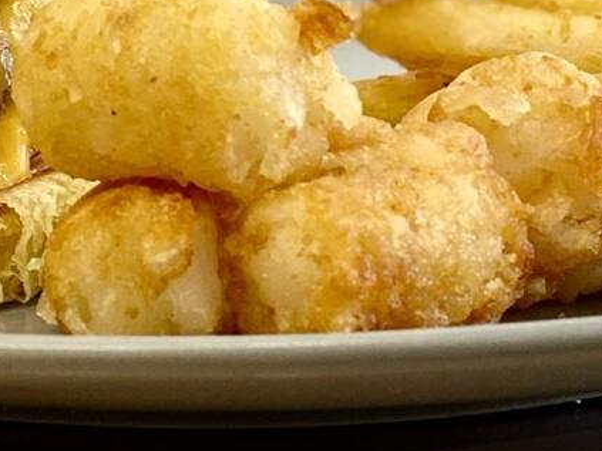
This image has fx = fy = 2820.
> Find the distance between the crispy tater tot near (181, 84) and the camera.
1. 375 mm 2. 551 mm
1. 375 mm
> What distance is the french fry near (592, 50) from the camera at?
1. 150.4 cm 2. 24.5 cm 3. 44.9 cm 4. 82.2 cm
3. 44.9 cm
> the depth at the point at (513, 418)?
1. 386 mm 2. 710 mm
1. 386 mm
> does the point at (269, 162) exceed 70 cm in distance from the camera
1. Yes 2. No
2. No
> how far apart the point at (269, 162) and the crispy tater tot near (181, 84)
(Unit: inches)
0.6 in.
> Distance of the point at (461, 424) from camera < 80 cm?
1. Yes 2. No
1. Yes
